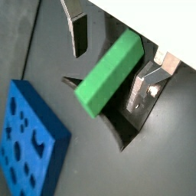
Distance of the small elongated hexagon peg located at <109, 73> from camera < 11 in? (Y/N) Y
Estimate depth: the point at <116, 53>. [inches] 6.2 in
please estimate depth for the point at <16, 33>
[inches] 14.0 in
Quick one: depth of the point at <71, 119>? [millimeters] 282 mm
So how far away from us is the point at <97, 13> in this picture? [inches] 9.4 in
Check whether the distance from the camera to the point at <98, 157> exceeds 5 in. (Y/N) Y
